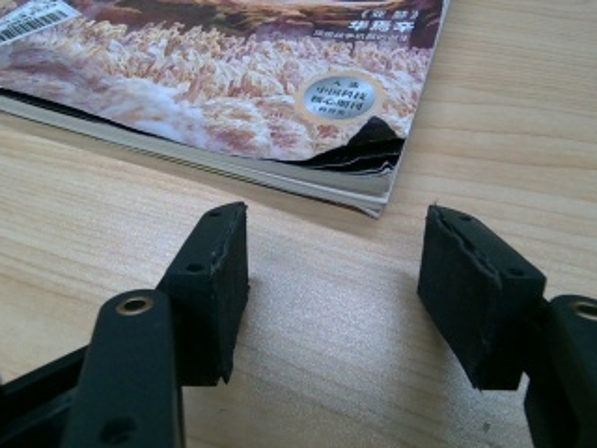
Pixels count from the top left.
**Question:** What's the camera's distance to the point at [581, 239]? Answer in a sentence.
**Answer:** It's 11.7cm away.

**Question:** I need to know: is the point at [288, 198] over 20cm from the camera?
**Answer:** no

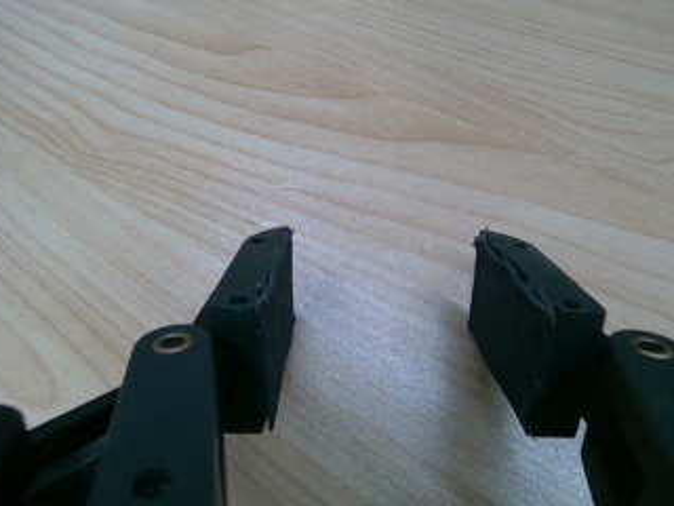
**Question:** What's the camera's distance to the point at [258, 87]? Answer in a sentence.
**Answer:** It's 16.2cm away.

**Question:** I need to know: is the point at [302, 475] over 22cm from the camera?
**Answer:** no

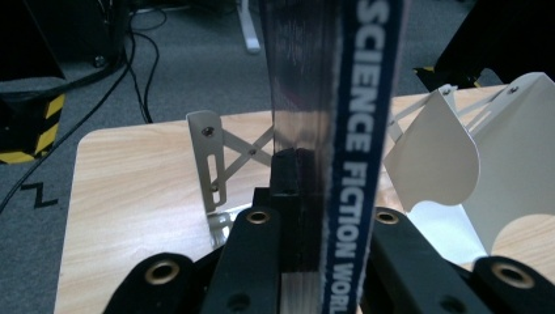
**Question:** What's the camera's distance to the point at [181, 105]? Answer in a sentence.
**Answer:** It's 122.1cm away.

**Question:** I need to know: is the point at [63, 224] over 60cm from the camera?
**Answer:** yes

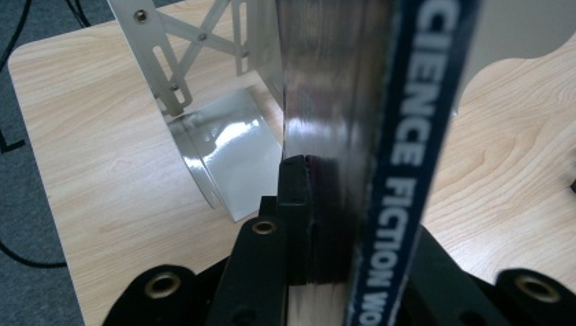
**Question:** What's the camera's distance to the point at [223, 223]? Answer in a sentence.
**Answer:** It's 31.3cm away.

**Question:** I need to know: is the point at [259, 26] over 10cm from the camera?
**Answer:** yes

